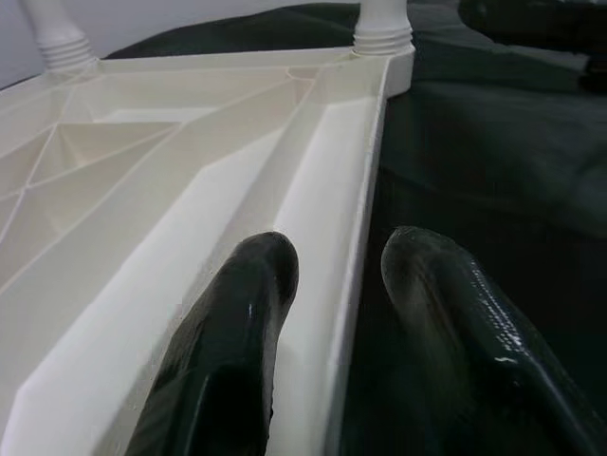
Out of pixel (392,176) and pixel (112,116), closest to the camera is pixel (392,176).
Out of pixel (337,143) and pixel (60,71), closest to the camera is pixel (337,143).
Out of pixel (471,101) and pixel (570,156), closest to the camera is pixel (570,156).
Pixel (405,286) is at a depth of 8.6 cm.
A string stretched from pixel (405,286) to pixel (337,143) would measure 17.7 cm.
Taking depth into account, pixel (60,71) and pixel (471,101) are 38.9 cm apart.
